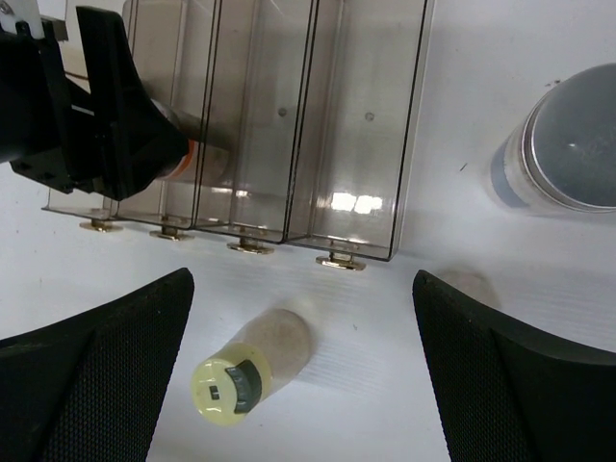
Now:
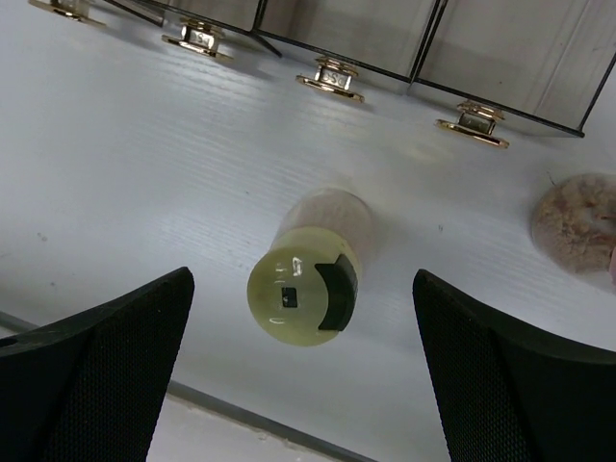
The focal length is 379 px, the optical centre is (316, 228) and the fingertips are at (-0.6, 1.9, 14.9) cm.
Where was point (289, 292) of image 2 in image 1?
[213, 389]
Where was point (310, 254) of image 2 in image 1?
[222, 362]
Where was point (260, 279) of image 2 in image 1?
[196, 381]
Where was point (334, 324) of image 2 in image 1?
[243, 409]
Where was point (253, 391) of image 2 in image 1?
out of view
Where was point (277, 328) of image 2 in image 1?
[211, 415]
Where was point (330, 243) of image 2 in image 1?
[239, 352]
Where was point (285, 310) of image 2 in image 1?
[213, 401]
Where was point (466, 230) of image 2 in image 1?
[372, 327]
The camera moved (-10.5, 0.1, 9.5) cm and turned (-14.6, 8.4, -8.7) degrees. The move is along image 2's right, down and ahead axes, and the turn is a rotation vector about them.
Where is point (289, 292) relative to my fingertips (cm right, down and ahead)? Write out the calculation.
Match in image 1: (213, 389)
Lens distortion: small
Without the rotation = (213, 389) rotated by (14.6, -8.4, 8.7) degrees = (143, 269)
Disparity in x = 143 - 289 = -146 px
Pixels from centre = 143 - 316 = -173 px
Depth = (focal length * move right - pixels from centre * move ahead) / disparity = (379 * (-10.5) - (-173) * 9.5) / (-146) = (-3979.5 - (-1643.5)) / (-146) = -2336 / (-146) = 16.0 cm
Right of the camera = (x - centre x) * depth / focal length = (289 - 316) * 16.0 / 379 = -1.1 cm
Down from the camera = (y - centre y) * depth / focal length = (292 - 228) * 16.0 / 379 = 2.7 cm
From the fingertips = (right, down, depth) - fingertips = (-1.1, 2.7, 16.0) - (-0.6, 1.9, 14.9) = (-0.5, 0.8, 1.1) cm
Between the fingers? maybe
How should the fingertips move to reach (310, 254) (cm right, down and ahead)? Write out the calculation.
Match in image 1: (222, 362)
Lens distortion: small
Without the rotation = (222, 362) rotated by (14.6, -8.4, 8.7) degrees = (155, 245)
Disparity in x = 155 - 310 = -155 px
Pixels from centre = 155 - 316 = -161 px
Depth = (focal length * move right - pixels from centre * move ahead) / disparity = (379 * (-10.5) - (-161) * 9.5) / (-155) = (-3979.5 - (-1529.5)) / (-155) = -2450 / (-155) = 15.8 cm
Right of the camera = (x - centre x) * depth / focal length = (310 - 316) * 15.8 / 379 = -0.3 cm
Down from the camera = (y - centre y) * depth / focal length = (254 - 228) * 15.8 / 379 = 1.1 cm
From the fingertips = (right, down, depth) - fingertips = (-0.3, 1.1, 15.8) - (-0.6, 1.9, 14.9) = (0.3, -0.8, 0.9) cm
Between the fingers? maybe
